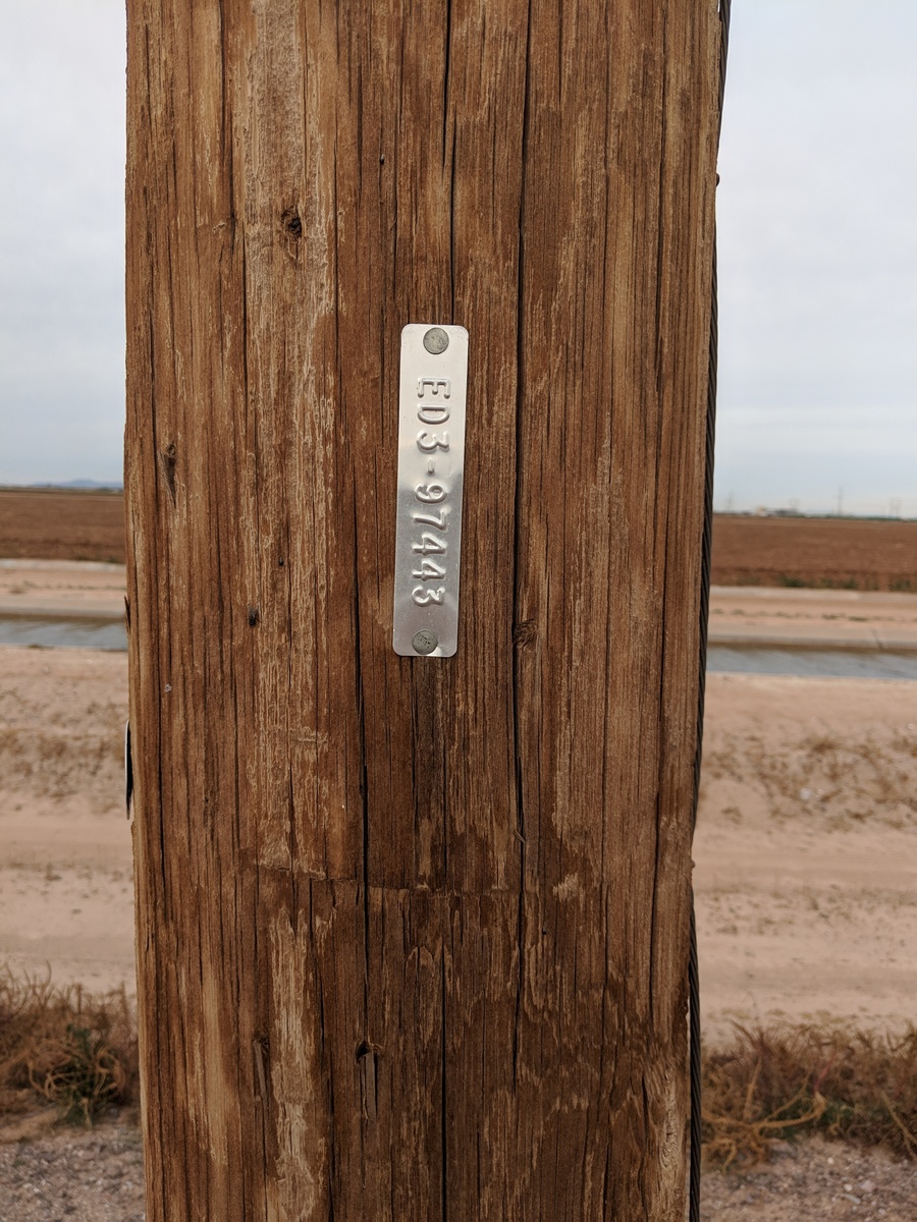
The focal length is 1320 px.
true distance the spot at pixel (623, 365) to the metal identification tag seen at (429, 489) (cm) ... 10.5
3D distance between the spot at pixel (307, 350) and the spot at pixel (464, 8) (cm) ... 16.7
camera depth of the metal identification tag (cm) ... 60.2
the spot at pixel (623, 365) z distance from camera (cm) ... 60.5
